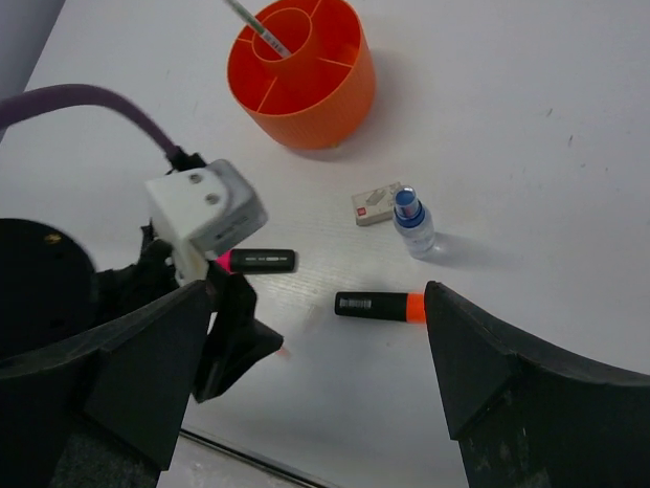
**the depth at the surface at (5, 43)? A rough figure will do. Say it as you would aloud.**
Seventy-one centimetres

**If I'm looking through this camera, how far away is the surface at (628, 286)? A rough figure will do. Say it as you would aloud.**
Thirty-five centimetres

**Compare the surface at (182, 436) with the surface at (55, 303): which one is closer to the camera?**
The surface at (55, 303)

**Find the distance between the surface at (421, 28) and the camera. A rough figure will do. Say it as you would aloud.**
Forty-eight centimetres

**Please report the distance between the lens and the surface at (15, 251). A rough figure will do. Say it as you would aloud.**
Fifteen centimetres

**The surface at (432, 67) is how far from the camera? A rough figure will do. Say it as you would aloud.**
Forty-six centimetres

